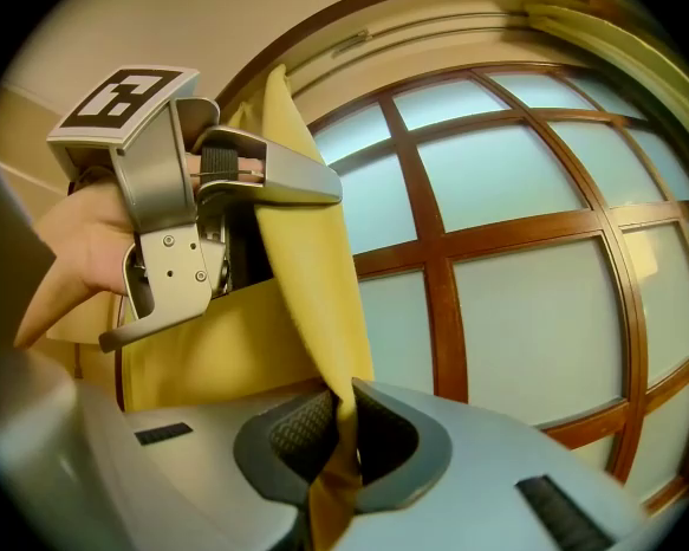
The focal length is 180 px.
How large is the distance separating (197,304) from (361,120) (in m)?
0.585

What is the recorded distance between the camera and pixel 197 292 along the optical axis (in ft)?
0.238

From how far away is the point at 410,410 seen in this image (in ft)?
0.206

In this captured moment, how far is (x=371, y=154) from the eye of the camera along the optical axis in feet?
1.190

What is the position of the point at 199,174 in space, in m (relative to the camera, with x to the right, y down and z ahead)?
(-0.073, -0.051, 0.069)

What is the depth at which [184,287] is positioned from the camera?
6.9cm

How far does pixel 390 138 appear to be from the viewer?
1.105ft

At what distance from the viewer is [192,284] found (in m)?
0.072

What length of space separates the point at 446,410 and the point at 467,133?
0.432 metres

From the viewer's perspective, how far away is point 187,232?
7.1cm

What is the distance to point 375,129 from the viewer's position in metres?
0.373

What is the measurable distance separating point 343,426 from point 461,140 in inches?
17.51

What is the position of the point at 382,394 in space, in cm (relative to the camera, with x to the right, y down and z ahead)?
(1.9, 6.1, 8.0)

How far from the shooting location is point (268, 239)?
101 mm

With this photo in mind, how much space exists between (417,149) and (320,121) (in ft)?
1.381

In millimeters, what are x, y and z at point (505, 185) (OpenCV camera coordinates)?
(246, -143, 201)
